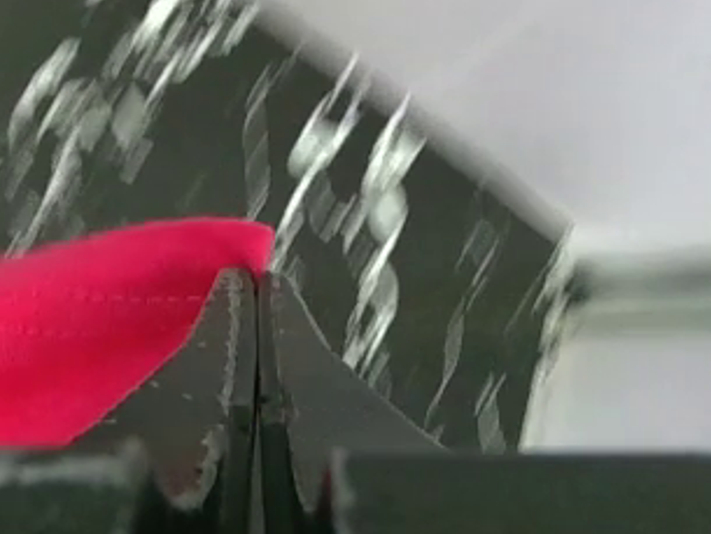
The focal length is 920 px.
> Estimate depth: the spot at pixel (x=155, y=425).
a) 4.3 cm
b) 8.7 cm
b) 8.7 cm
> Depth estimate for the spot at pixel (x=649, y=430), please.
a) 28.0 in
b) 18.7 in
b) 18.7 in
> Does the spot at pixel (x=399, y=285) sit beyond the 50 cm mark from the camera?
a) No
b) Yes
a) No
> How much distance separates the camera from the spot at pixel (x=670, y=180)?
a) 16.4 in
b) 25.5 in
a) 16.4 in
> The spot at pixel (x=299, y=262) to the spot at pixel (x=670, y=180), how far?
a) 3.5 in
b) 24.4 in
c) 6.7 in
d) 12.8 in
c) 6.7 in
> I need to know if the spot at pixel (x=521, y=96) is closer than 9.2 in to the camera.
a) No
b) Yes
a) No
